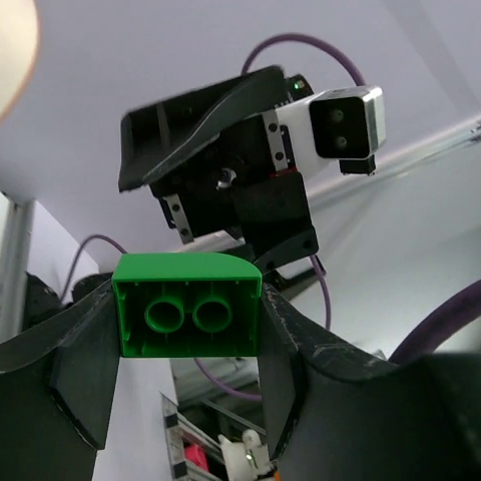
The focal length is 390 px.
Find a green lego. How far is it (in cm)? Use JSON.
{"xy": [188, 319], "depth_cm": 13.7}
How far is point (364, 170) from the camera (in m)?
0.267
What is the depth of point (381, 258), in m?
1.224
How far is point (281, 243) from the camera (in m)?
0.271
